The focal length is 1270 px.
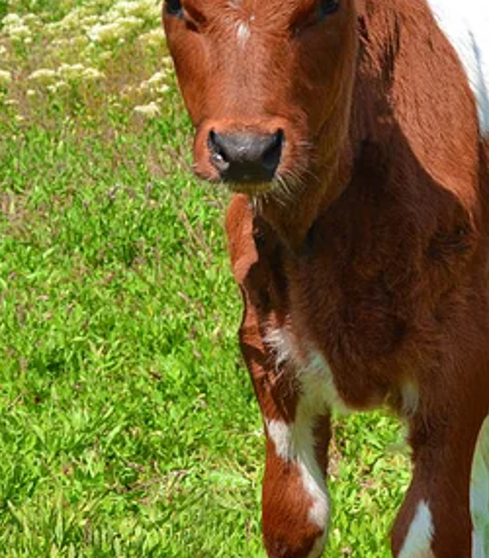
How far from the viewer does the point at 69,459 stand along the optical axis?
483cm

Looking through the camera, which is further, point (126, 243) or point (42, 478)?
point (126, 243)

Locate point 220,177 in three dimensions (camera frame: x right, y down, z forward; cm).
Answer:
(-5, -22, 269)

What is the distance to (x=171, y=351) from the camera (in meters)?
5.80

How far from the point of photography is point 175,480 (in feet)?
15.9

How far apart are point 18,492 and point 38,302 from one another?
1.75 m

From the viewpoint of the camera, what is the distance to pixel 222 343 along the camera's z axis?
5.70 m

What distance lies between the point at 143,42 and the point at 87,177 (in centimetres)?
265

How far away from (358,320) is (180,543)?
4.67ft

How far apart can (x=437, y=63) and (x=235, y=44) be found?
34.1 inches

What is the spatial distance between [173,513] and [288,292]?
1.57 m

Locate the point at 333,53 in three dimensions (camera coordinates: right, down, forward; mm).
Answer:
(206, -522, 2922)

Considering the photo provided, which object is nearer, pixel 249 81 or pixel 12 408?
pixel 249 81

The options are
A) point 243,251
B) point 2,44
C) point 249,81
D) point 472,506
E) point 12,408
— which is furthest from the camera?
point 2,44

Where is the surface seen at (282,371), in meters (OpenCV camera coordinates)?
(0.10, 0.24, 3.30)

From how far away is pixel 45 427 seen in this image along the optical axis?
5016 millimetres

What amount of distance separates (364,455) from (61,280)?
6.66 ft

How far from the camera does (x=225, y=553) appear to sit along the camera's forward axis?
422cm

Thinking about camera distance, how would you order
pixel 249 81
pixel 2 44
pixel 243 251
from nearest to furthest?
pixel 249 81
pixel 243 251
pixel 2 44

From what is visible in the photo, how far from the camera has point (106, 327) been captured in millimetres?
5967

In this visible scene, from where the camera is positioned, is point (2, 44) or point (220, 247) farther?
point (2, 44)

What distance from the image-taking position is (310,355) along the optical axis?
3.17 meters

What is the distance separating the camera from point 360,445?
5.23 meters
